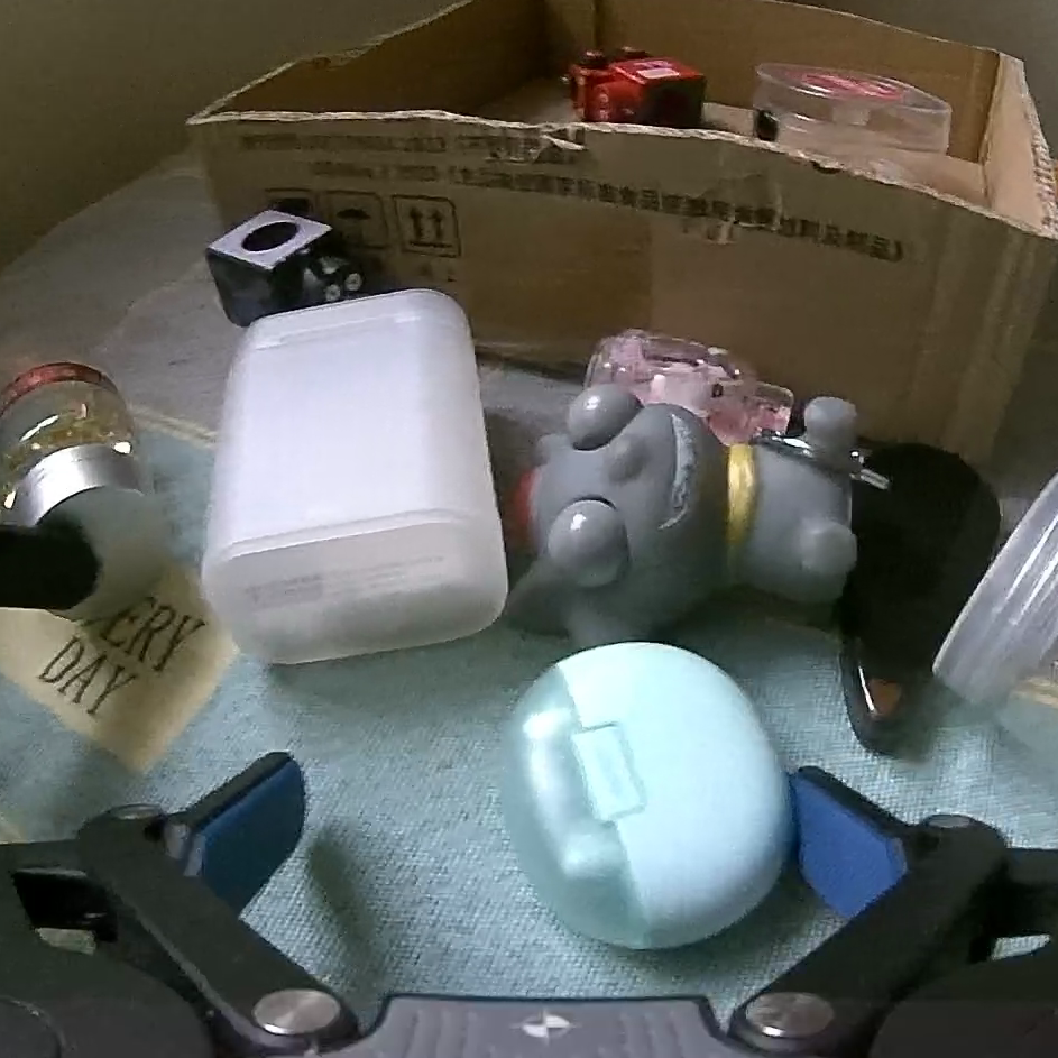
To reach the grey elephant toy, does the cardboard box at column 888, row 295 need to go left or right, judging by the image? Format: JSON
Answer: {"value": "left"}
To land on the grey elephant toy, should the light blue oval case at column 644, row 797 move up or down on screen? Format: JSON
Answer: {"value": "up"}
Horizontal direction for moving the light blue oval case at column 644, row 797 to the cardboard box at column 888, row 295? (left/right)
Format: JSON
Answer: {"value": "right"}
Is a finger opening of 2cm too small for the light blue oval case at column 644, row 797? Format: JSON
Answer: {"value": true}
As seen in the frame, should the grey elephant toy be carried up or down to reach the cardboard box at column 888, row 295? Format: JSON
Answer: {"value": "up"}
